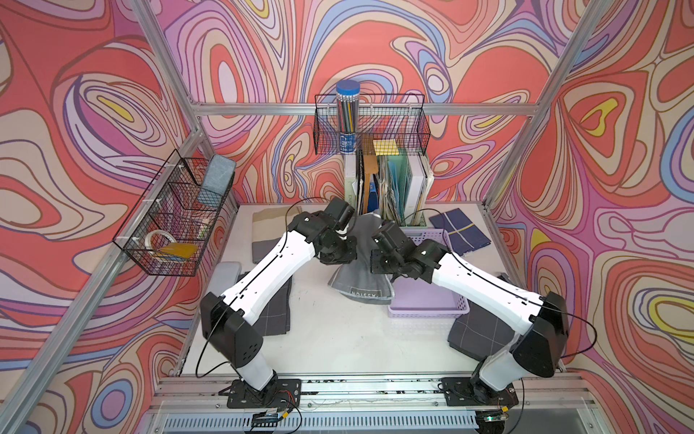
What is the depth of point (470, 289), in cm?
49.0
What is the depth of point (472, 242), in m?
1.079
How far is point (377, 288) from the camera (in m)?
0.783
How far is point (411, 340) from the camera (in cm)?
85.1
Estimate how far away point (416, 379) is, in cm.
78.6
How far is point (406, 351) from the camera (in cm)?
82.8
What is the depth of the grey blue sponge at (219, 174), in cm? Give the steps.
Real size ~ 11.5 cm
Opposite edges: (213, 191), (225, 156)
Size in the image = sqrt((225 - 213)**2 + (191 - 156)**2) = 37 px
Focal length ~ 260 px
Distance = focal length * real size / size in the image = 260 * 11.5 / 37 = 80.8 cm
